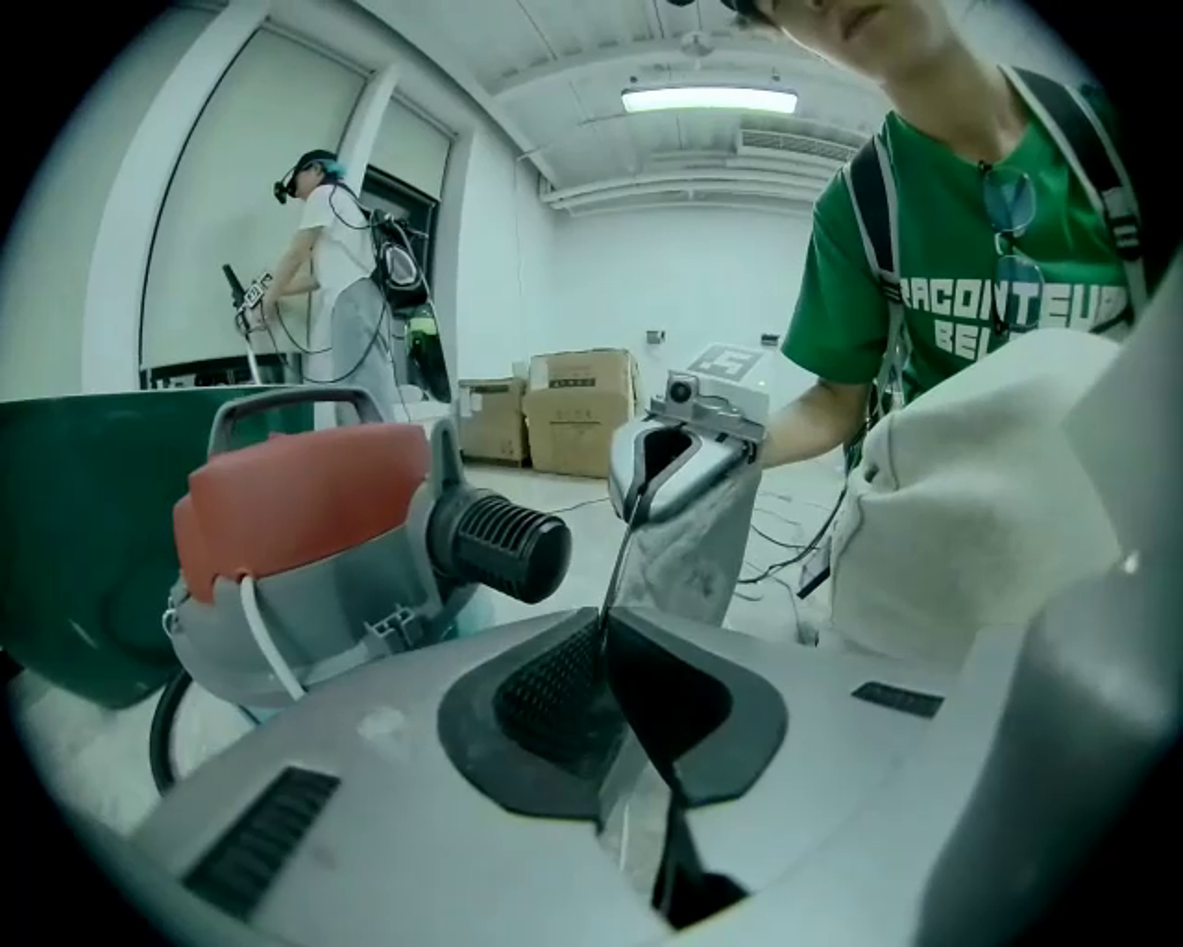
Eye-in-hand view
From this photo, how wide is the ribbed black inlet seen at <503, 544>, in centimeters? ~4.7 centimeters
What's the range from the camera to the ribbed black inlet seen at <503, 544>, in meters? ~0.135 meters
